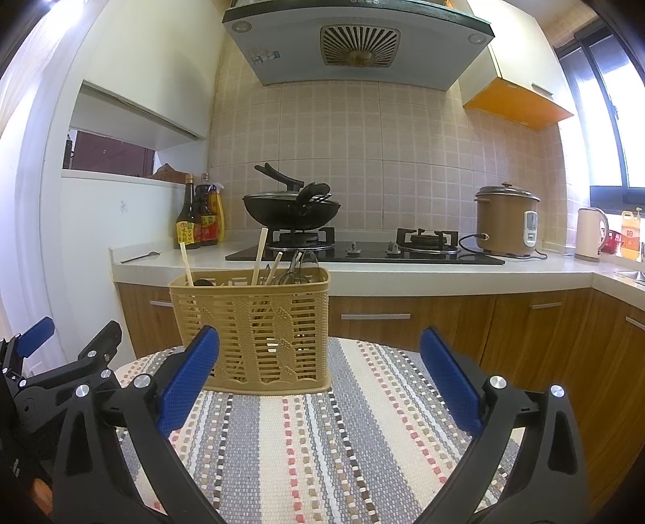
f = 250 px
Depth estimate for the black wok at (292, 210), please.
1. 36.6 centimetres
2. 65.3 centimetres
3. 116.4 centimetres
2
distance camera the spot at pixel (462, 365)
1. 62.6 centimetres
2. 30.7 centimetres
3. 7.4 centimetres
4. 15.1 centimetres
3
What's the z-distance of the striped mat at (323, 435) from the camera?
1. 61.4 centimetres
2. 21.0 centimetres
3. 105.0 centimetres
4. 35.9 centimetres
2
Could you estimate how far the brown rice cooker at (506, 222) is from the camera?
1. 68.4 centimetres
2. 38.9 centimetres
1
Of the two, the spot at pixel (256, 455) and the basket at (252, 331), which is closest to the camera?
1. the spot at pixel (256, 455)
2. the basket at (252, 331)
1
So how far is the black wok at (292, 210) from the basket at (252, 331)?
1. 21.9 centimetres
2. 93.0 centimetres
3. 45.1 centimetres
3
